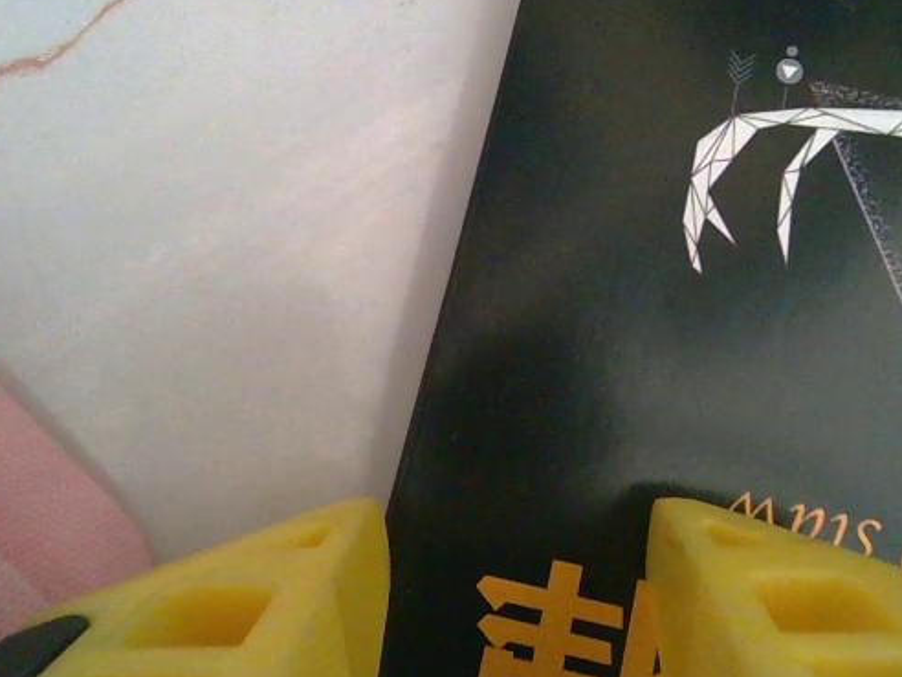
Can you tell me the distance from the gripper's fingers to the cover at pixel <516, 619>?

approx 1.0 cm

